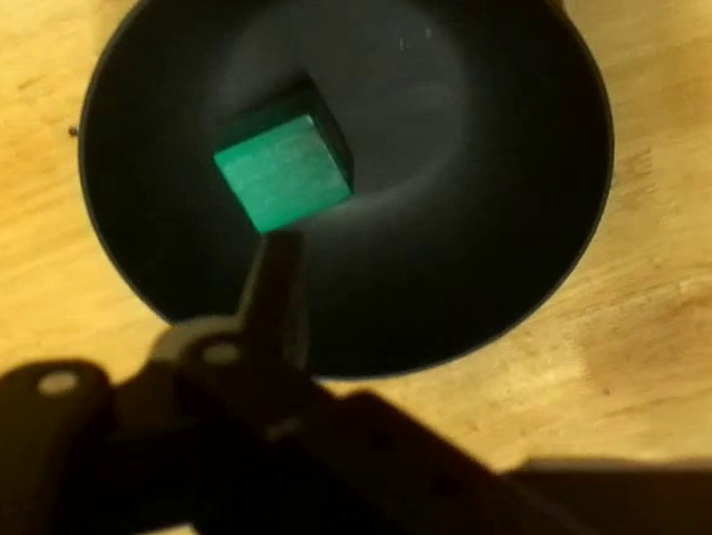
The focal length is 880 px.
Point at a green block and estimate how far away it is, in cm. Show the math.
Pixel: (282, 171)
Opposite edges: (236, 197), (332, 152)
Apparent size = sqrt((332 - 236)**2 + (197 - 152)**2) = 106 px
Real size ~ 4.2 cm
Distance = focal length * real size / apparent size = 880 * 4.2 / 106 = 34.9 cm
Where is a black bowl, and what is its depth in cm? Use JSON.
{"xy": [442, 57], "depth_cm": 34.1}
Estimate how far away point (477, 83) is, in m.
0.345
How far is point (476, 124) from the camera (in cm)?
35.5
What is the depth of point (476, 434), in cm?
45.6
